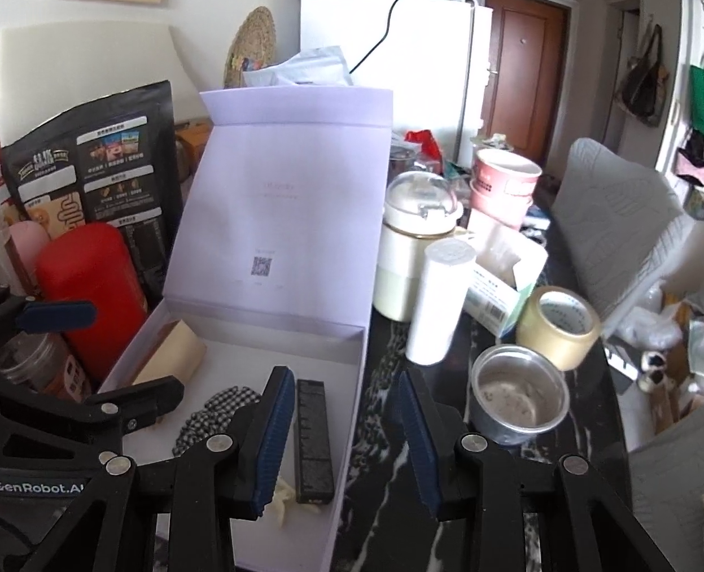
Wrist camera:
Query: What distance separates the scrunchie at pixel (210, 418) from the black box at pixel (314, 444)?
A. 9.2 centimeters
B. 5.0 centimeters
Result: A
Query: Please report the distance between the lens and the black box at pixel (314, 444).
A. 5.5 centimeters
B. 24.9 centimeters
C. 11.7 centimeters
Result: B
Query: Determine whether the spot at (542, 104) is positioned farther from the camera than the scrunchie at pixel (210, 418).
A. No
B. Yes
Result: B
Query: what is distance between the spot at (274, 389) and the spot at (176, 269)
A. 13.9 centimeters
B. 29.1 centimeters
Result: B
